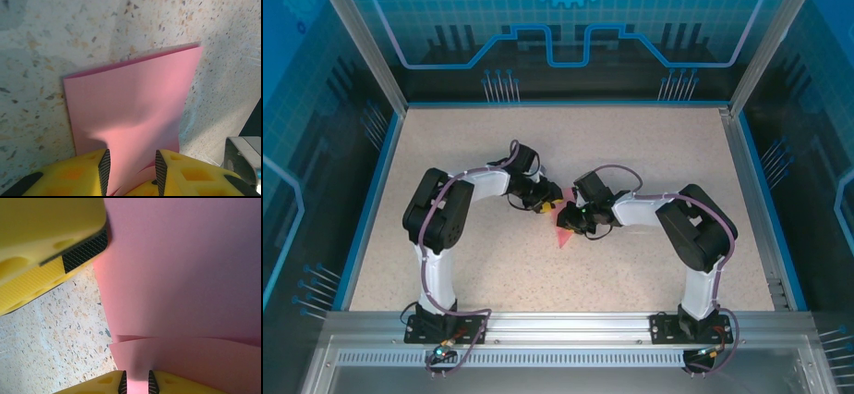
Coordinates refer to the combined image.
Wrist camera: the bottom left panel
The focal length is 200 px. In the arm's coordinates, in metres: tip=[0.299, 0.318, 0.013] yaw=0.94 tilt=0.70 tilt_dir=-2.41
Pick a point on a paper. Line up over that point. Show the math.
Paper: pixel (201, 257)
Where the gripper would land: (144, 375)
Error right in the picture ≈ 0.023 m
Error up in the picture ≈ 0.057 m
Picture right, in the arm's axes = (cos(yaw), sin(yaw)) = (cos(0.94), sin(0.94)) = (0.590, 0.808)
Picture up, in the arm's axes = (-sin(yaw), cos(yaw)) = (-0.808, 0.590)
Move = error right × picture right + error up × picture up = 0.023 × (0.590, 0.808) + 0.057 × (-0.808, 0.590) = (-0.032, 0.052) m
Target = tip + move = (0.299, 0.318) + (-0.032, 0.052) = (0.267, 0.370) m
Length of the move = √((-0.032)² + 0.052²) = 0.061 m
Lined up to begin with (within 0.02 m)? 0.061 ≥ 0.02, so no
